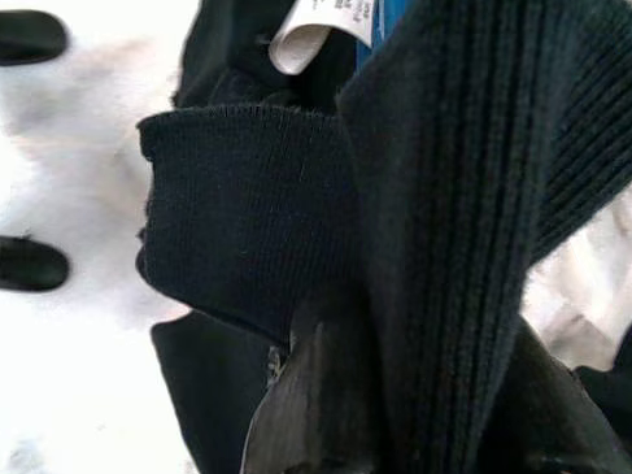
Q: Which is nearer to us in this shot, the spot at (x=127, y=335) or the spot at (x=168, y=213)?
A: the spot at (x=168, y=213)
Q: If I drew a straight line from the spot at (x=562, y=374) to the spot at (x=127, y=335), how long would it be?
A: 75.7 cm
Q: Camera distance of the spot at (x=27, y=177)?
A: 70.8 cm
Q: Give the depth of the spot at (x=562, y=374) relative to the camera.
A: 6.5 cm
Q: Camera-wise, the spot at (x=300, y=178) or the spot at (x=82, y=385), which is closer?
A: the spot at (x=300, y=178)
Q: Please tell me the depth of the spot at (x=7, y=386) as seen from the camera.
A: 70.1 cm
